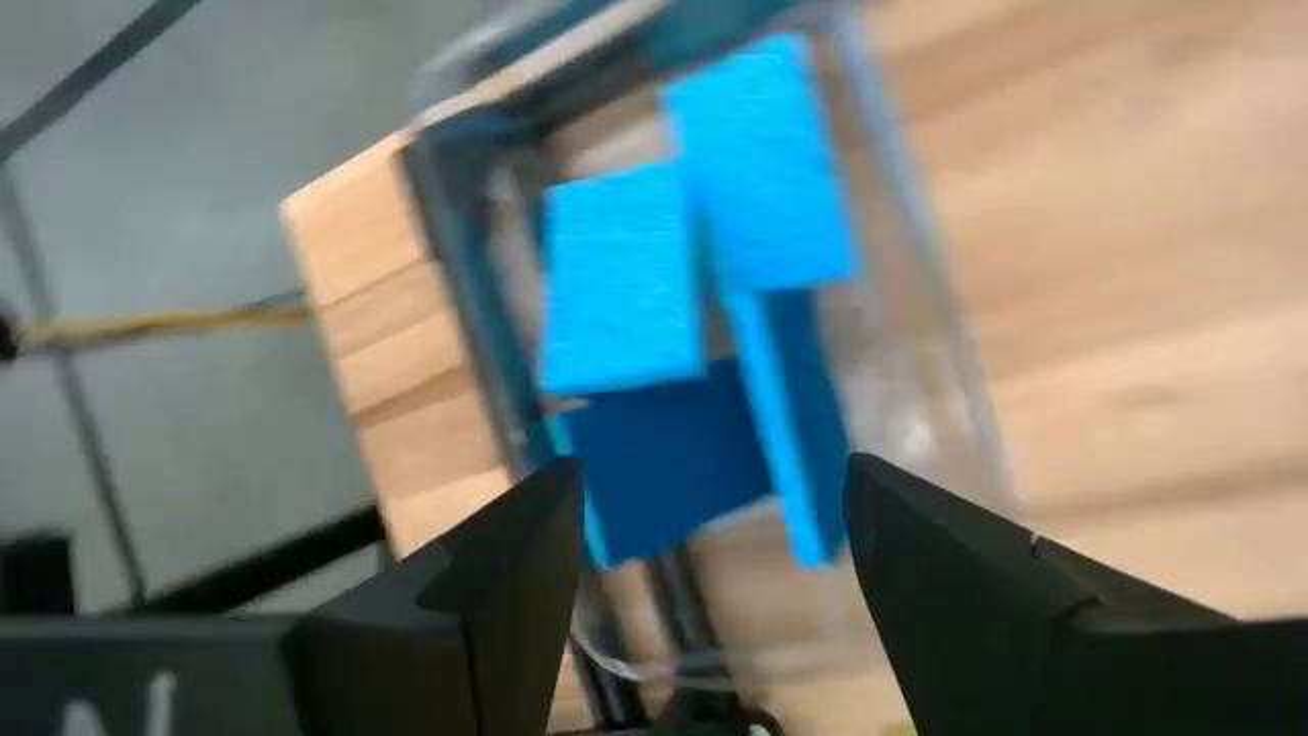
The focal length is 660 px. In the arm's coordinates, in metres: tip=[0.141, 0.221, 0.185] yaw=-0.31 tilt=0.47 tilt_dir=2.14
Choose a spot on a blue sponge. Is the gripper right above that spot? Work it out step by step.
Blue sponge: at (624, 313)
Going straight down, the gripper lands at: (847, 393)
Offset right in the picture ≈ -0.078 m
Offset up in the picture ≈ 0.035 m
Picture right, in the arm's axes = (cos(yaw), sin(yaw)) = (cos(-0.31), sin(-0.31)) = (0.952, -0.305)
Picture up, in the arm's axes = (-sin(yaw), cos(yaw)) = (0.305, 0.952)
Move = offset right · picture right + offset up · picture up = -0.078 · (0.952, -0.305) + 0.035 · (0.305, 0.952) = (-0.064, 0.057) m
Goal = tip + move = (0.141, 0.221) + (-0.064, 0.057) = (0.077, 0.278) m
Distance to move = √((-0.064)² + 0.057²) = 0.086 m
Lined up (within 0.02 m)? 0.086 ≥ 0.02, so no
